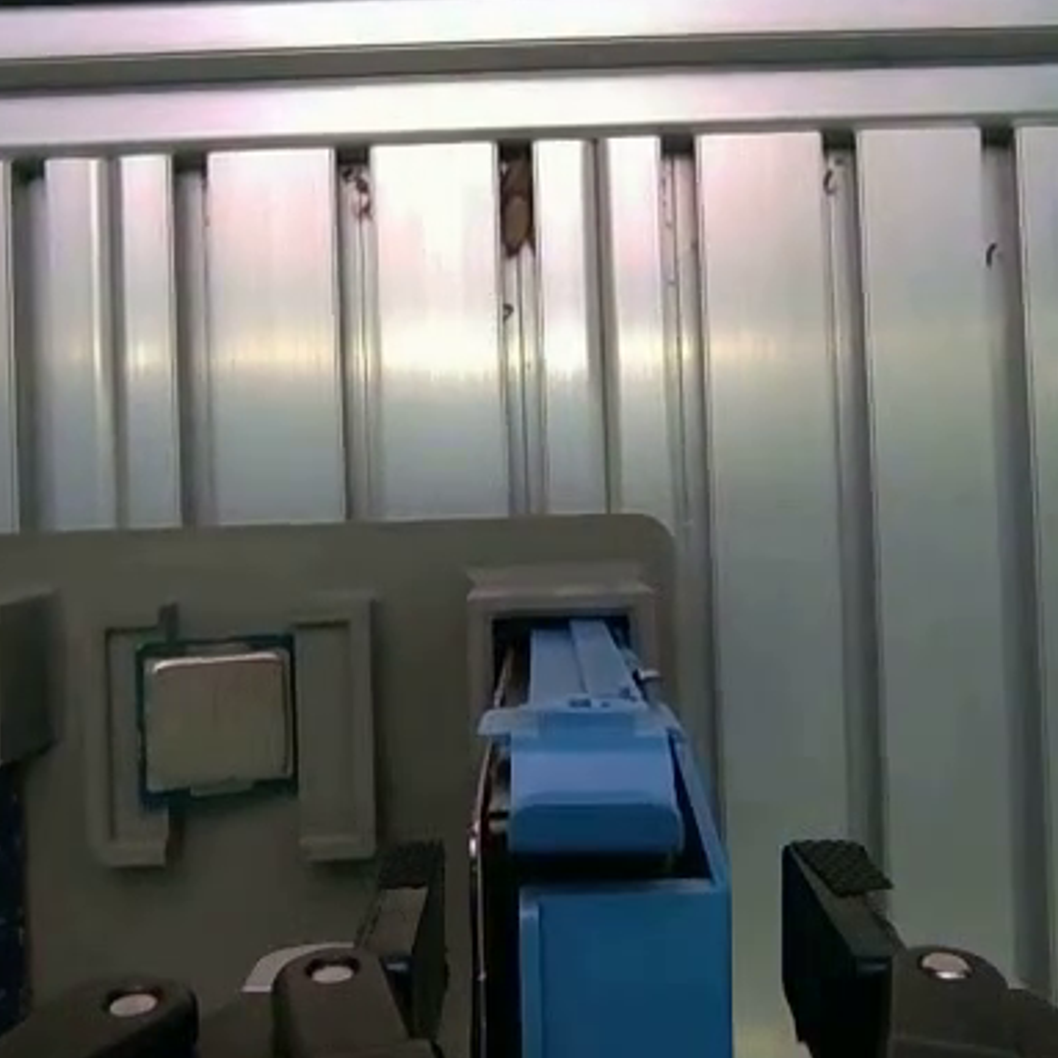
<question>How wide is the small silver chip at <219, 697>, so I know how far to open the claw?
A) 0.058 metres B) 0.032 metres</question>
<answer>B) 0.032 metres</answer>
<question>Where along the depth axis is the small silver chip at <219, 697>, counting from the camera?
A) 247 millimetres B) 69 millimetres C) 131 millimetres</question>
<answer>A) 247 millimetres</answer>
